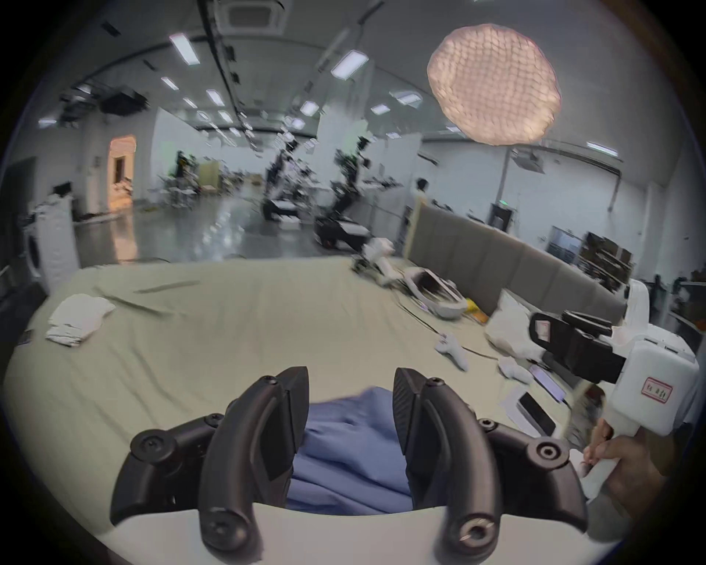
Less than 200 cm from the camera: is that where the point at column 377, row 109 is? Nope
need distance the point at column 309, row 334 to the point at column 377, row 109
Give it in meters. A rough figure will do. About 7.23 m apart.
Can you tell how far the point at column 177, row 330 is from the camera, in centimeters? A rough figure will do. Looks like 38 cm.
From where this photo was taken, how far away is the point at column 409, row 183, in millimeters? It's about 2486 mm away.
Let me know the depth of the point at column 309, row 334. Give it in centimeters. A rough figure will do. 50 cm, roughly.
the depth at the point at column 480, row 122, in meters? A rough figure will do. Approximately 0.84 m.
